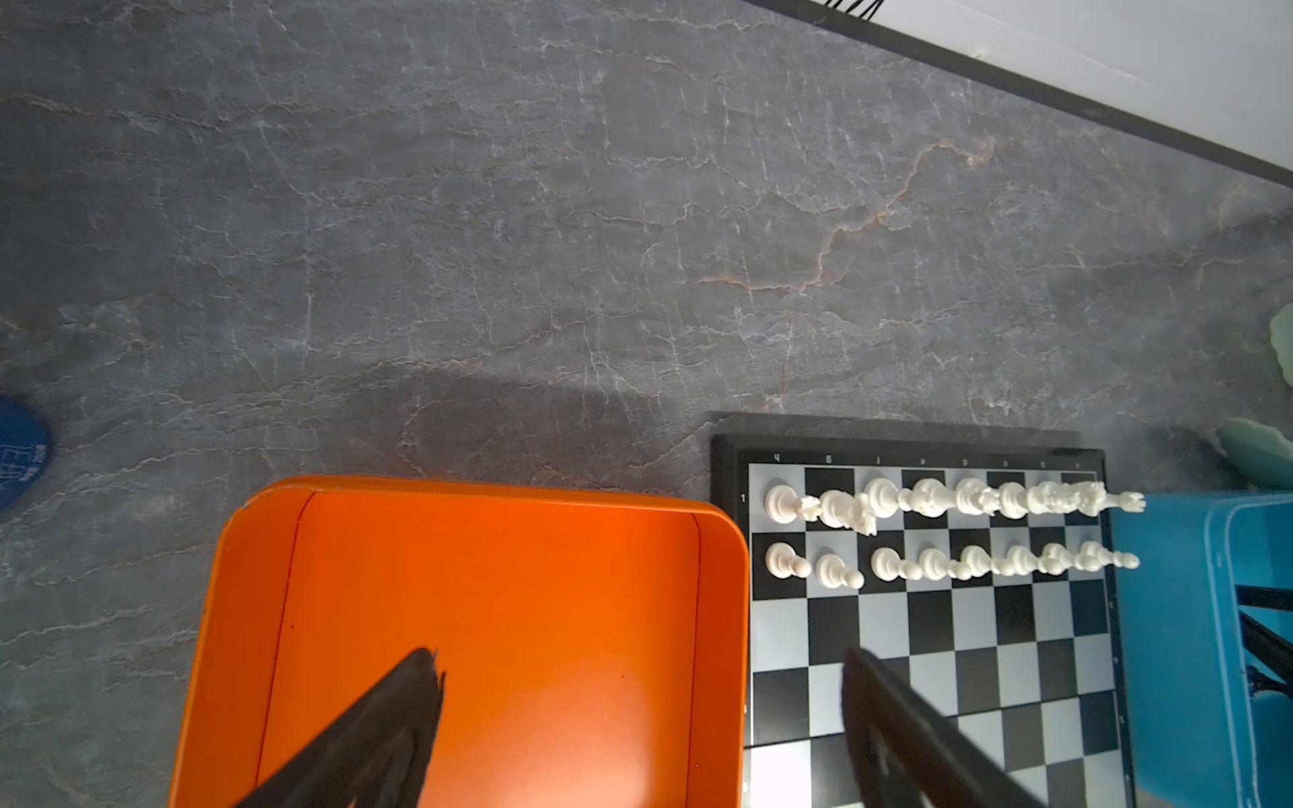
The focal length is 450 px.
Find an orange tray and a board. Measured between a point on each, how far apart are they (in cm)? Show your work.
Orange tray: pixel (572, 598), depth: about 21.6 cm
Board: pixel (1007, 652), depth: about 26.4 cm
Offset across the image: about 25.2 cm
Depth offset = 26.4 - 21.6 = 4.8 cm
Straight-line distance = sqrt(offset across the image^2 + depth offset^2) = sqrt(25.2^2 + 4.8^2) = 25.7 cm
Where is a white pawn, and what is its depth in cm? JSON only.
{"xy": [788, 565], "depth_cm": 21.7}
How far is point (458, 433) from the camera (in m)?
0.214
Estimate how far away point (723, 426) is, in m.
0.250
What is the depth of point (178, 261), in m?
0.192
